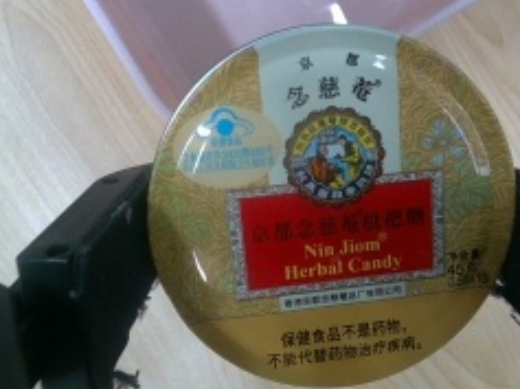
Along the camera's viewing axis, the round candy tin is 8 centimeters out.
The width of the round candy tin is 6 centimeters.
